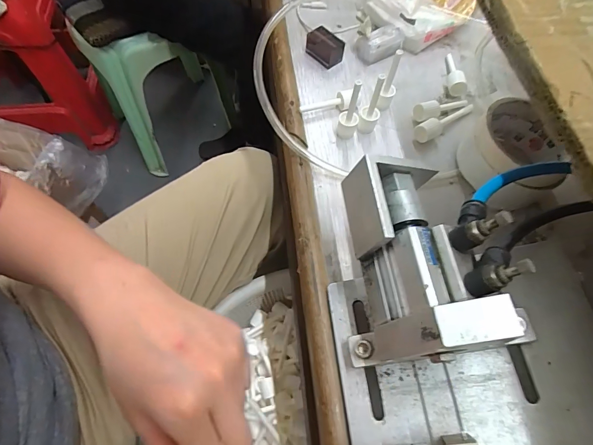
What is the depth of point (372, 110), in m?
0.327
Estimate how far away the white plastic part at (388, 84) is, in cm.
34.9
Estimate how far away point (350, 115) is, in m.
0.325
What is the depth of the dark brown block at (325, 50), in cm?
40.0
